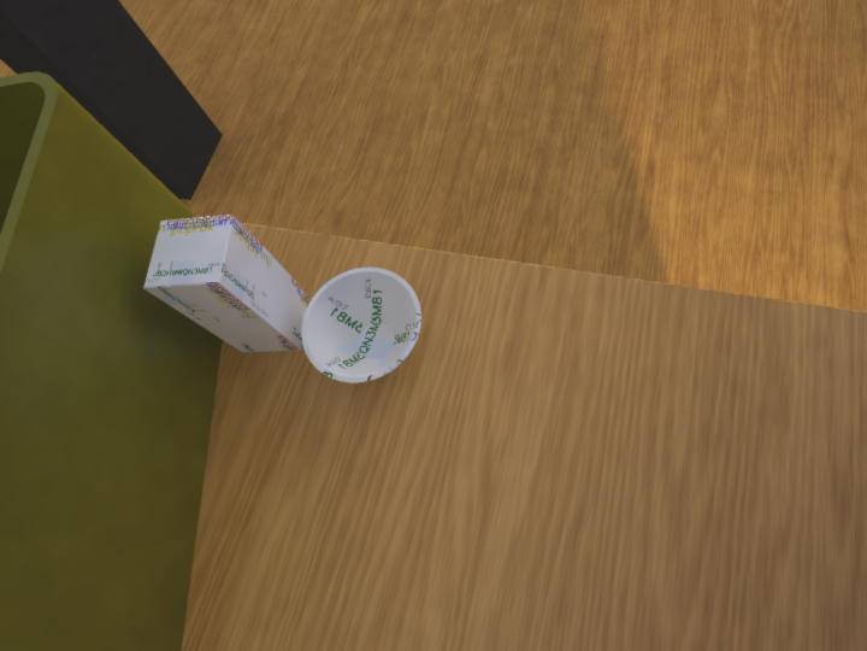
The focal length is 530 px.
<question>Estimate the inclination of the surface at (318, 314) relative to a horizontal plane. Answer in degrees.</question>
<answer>approx. 62 degrees</answer>
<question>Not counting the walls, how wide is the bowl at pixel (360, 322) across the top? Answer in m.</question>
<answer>approx. 0.079 metres</answer>
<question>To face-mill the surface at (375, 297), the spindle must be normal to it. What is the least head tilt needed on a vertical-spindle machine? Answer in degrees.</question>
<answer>approx. 54 degrees</answer>
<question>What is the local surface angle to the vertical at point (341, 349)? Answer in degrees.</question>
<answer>approx. 38 degrees</answer>
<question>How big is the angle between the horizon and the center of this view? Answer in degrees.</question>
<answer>approx. 65 degrees</answer>
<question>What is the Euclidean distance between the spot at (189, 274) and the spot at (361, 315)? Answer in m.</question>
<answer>approx. 0.129 metres</answer>
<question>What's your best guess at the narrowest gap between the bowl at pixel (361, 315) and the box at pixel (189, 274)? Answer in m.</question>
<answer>approx. 0.016 metres</answer>
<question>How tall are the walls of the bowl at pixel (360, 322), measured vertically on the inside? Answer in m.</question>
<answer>approx. 0.036 metres</answer>
